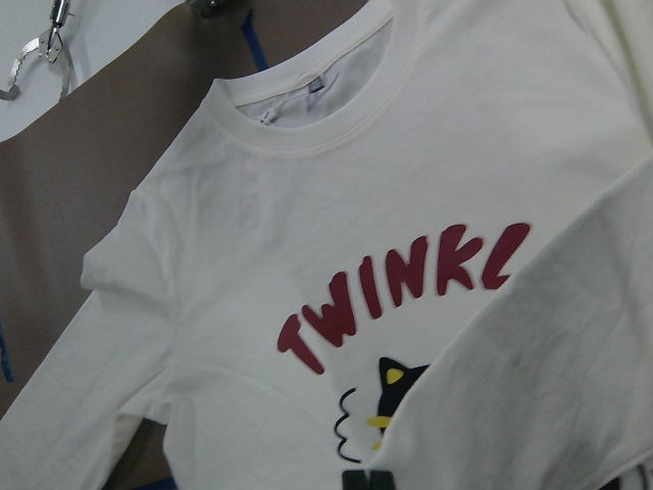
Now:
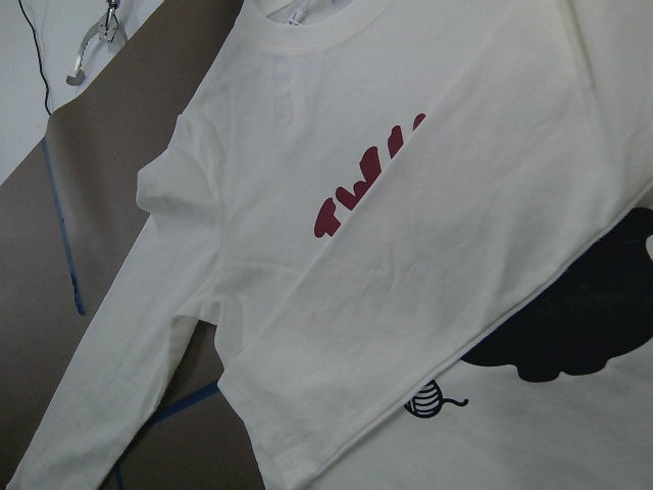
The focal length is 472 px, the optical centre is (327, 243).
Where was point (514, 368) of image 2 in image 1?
out of view
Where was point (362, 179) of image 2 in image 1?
[330, 302]
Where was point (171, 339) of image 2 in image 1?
[114, 429]
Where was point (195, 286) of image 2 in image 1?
[143, 377]
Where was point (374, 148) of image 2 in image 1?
[344, 274]
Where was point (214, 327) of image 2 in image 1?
[164, 426]
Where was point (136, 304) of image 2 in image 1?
[74, 383]
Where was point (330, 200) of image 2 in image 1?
[294, 316]
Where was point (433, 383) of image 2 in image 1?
out of view
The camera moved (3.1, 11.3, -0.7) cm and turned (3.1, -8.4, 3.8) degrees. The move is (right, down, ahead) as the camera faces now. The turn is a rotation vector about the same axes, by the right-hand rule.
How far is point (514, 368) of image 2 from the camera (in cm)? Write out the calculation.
Match in image 1: out of view, so can't triangulate
Estimated depth ≈ 29.2 cm
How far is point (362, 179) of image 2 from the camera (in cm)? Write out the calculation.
Match in image 1: (330, 302)
Lens distortion: small
With the camera's turn undone = (330, 302) rotated by (-3.1, 8.4, -3.8) degrees = (405, 326)
Parallax in y = 326 - 179 = 147 px
Pixels from centre = 326 - 243 = 83 px
Depth = (focal length * move down - pixels from centre * move ahead) / parallax = (472 * 11.3 - 83 * (-0.7)) / 147 = (5333.6 - (-58.1)) / 147 = 5391.7 / 147 = 36.7 cm
